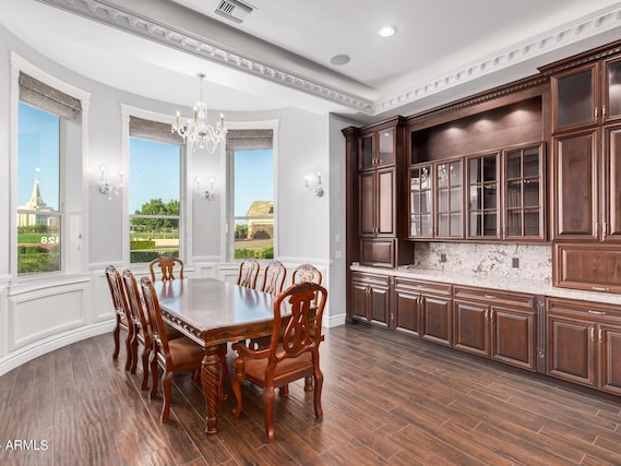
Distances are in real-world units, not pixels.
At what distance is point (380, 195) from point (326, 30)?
91.2 inches

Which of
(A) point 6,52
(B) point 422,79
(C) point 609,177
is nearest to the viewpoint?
(C) point 609,177

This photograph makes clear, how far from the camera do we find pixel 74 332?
4454mm

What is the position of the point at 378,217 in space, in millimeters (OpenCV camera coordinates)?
(996, -224, 4940)

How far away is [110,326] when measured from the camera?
492 centimetres

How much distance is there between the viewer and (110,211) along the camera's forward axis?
4.98 metres

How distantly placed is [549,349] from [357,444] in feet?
6.86

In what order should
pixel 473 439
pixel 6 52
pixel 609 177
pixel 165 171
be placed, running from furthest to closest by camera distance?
pixel 165 171 > pixel 6 52 > pixel 609 177 > pixel 473 439

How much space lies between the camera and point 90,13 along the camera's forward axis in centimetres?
276

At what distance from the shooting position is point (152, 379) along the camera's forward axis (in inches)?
123

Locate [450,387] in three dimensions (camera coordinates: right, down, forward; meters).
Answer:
(1.28, 1.41, 3.06)

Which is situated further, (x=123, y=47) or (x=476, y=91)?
(x=476, y=91)

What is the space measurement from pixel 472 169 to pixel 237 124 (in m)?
3.93

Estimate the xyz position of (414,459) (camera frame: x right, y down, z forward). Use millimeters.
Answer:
(651, 1420, 2104)

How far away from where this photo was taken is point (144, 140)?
5496 millimetres

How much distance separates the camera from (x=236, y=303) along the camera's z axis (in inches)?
121

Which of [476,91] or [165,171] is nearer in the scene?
[476,91]

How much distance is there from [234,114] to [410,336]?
461 centimetres

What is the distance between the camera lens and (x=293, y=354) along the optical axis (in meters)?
2.43

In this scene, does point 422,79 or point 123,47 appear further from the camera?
point 422,79

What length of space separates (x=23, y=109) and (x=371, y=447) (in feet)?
16.3

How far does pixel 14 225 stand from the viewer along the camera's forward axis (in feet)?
11.9

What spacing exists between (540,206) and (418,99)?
2010 millimetres
